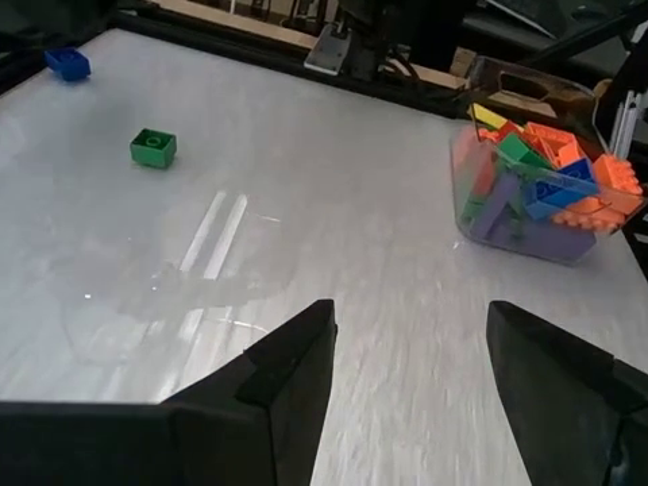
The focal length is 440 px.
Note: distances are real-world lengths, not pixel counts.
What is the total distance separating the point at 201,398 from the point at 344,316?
0.977 ft

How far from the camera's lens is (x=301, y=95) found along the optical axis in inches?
23.85

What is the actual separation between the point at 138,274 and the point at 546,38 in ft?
2.949

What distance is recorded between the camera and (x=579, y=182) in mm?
379

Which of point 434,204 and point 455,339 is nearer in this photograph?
point 455,339

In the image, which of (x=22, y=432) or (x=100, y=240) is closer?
(x=22, y=432)

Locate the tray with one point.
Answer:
[465,161]

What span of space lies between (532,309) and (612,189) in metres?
0.133

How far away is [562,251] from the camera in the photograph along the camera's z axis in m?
0.439

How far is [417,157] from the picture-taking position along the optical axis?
0.550 m

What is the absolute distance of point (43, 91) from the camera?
1.652 feet

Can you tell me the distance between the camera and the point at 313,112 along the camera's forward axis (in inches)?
22.80

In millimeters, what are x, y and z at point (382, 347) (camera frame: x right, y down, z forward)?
(47, 82, 340)

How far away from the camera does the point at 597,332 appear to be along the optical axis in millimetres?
388

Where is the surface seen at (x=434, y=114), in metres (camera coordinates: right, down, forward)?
(0.165, -0.192, 0.641)

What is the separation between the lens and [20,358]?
29.2 cm

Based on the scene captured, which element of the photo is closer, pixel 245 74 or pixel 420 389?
pixel 420 389

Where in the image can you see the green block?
(154, 149)

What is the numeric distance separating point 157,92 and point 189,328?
0.345m
